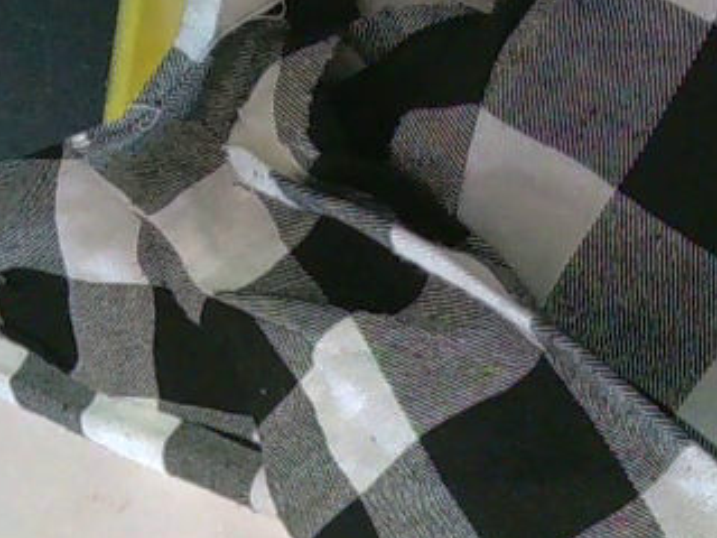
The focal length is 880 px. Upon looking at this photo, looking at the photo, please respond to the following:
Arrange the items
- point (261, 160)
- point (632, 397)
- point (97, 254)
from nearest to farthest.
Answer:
point (632, 397)
point (261, 160)
point (97, 254)

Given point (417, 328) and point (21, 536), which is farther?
point (21, 536)

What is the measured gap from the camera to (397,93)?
209mm

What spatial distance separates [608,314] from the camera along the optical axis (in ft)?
0.620

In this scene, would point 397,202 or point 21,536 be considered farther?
point 21,536

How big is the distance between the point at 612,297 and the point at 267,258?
0.310 feet

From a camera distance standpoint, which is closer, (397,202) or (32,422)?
(397,202)

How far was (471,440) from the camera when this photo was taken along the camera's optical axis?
0.197m

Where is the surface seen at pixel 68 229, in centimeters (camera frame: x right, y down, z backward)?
(-9.5, -1.2, -29.9)

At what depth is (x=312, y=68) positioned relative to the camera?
21.7cm

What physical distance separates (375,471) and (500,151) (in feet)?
0.276

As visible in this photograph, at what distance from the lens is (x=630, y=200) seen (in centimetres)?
18.1

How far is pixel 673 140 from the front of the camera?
175mm

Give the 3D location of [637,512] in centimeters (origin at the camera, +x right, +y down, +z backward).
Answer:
(5.6, 4.9, -17.0)

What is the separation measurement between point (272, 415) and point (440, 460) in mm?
62

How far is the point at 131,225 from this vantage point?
0.284m

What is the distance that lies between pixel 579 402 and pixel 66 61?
125 mm

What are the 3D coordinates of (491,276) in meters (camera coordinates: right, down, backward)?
(0.029, 0.002, -0.190)

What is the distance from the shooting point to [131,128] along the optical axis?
0.252 m

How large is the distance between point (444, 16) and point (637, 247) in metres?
0.072

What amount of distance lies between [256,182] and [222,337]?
53 mm

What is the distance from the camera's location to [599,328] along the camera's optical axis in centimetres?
19.1

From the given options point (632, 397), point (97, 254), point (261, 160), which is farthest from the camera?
point (97, 254)
